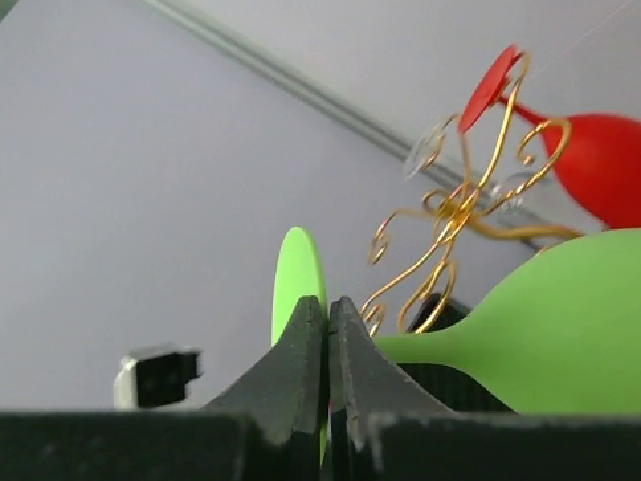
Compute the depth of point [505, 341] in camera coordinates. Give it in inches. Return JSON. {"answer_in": 6.7}
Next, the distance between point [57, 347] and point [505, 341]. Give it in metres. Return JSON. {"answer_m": 0.764}
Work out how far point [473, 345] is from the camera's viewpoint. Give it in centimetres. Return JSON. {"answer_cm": 16.8}
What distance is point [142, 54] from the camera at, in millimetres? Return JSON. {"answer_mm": 908}
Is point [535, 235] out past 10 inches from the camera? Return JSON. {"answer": true}
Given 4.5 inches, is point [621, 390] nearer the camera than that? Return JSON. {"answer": false}
